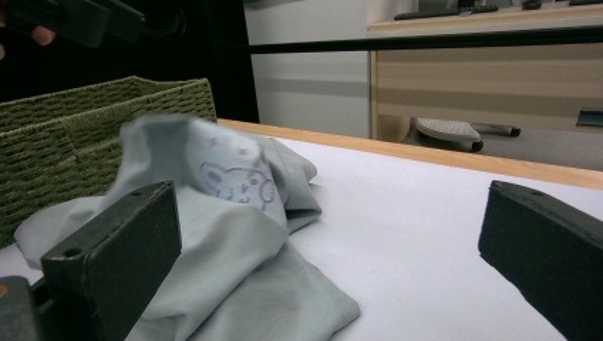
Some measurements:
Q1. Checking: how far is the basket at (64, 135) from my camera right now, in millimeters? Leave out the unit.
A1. 375

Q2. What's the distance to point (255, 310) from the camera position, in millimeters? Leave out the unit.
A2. 219

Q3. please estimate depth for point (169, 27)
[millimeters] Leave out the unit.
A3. 1440

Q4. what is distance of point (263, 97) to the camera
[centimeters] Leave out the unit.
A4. 186.7

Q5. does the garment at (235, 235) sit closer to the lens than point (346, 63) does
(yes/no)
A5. yes

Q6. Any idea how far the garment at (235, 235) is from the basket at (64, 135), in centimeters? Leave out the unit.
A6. 29.8

